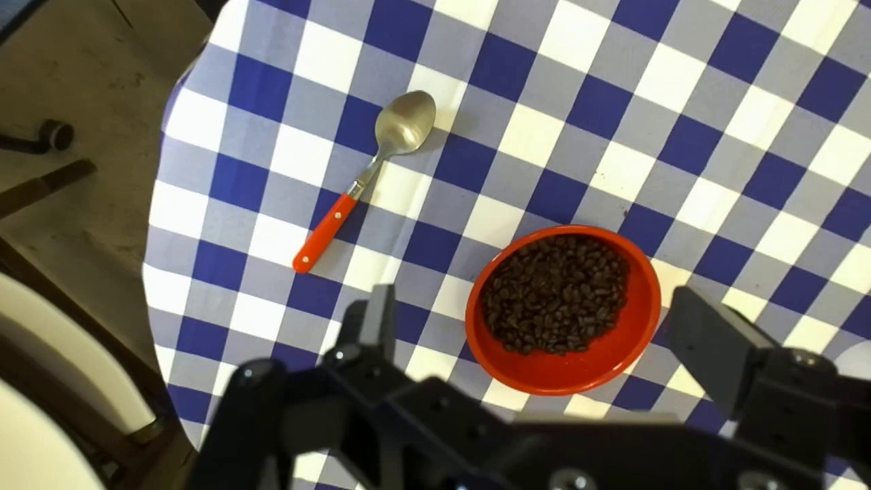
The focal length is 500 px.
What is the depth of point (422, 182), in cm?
42.9
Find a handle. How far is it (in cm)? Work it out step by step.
Position in the image: (318, 240)
Endpoints: (296, 271), (350, 196)
Span in pixels = √((350 - 296)² + (271 - 196)²) = 92 px
Physical span ≈ 8.4 cm
Depth = focal length × physical span / span in pixels = 500 × 8.4 / 92 = 45.7 cm
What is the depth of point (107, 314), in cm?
136.9
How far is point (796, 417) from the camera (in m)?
0.091
